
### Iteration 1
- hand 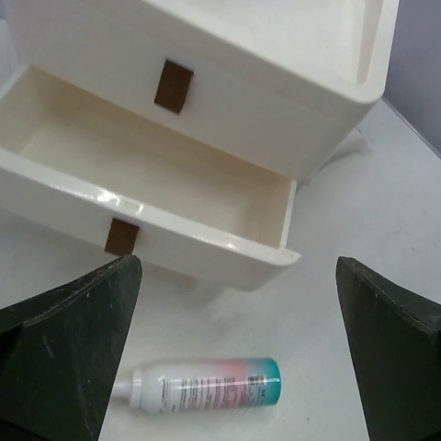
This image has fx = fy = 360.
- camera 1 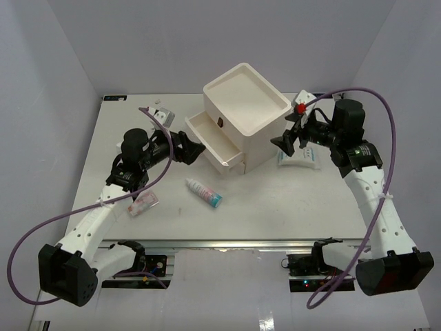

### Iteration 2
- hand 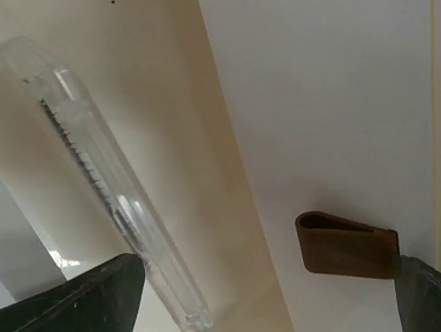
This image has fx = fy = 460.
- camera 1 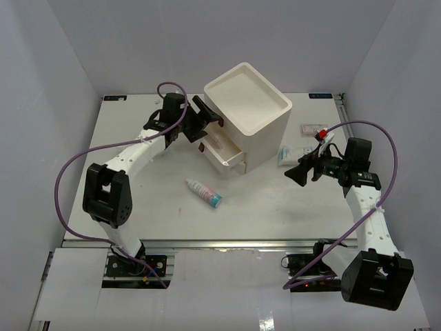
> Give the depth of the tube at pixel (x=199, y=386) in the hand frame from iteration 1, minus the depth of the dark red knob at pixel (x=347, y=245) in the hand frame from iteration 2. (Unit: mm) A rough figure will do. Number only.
163
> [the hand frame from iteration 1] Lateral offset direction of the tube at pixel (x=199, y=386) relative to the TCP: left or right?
left
